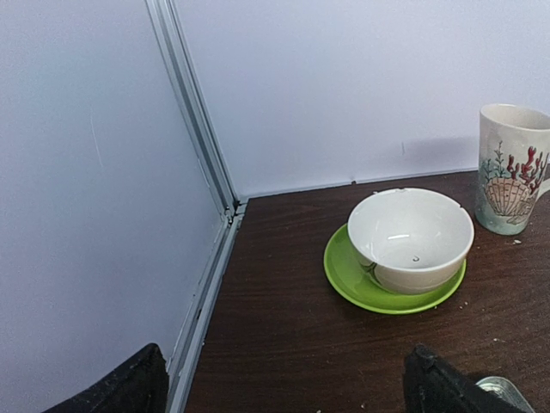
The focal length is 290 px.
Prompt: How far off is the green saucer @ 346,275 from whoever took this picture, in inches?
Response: around 11.3 in

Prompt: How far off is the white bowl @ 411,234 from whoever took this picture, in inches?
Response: around 11.3 in

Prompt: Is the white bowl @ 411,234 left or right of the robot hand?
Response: right

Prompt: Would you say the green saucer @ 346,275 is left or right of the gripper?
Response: right

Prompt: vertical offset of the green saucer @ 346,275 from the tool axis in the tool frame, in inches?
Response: 3.5 in down

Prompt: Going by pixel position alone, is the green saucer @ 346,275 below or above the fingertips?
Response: above

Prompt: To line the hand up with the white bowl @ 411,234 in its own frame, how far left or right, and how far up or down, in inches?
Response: 5.3 in right, 2.0 in down

